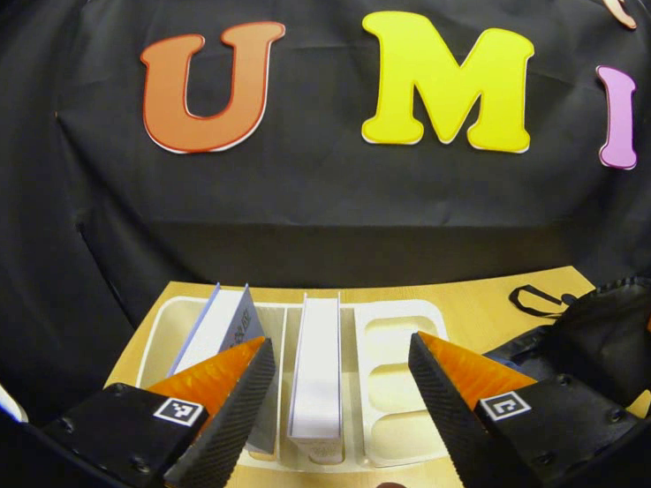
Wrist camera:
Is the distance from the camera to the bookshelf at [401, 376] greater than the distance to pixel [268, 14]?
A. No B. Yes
A. No
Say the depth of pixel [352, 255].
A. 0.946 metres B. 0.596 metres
B. 0.596 metres
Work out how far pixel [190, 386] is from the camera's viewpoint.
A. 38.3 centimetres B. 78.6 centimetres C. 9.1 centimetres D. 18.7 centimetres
C. 9.1 centimetres
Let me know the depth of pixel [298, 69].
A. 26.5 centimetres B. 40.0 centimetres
B. 40.0 centimetres
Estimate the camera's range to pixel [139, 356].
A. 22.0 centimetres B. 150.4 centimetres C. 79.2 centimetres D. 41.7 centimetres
D. 41.7 centimetres
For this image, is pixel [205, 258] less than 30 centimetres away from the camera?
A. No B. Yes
A. No
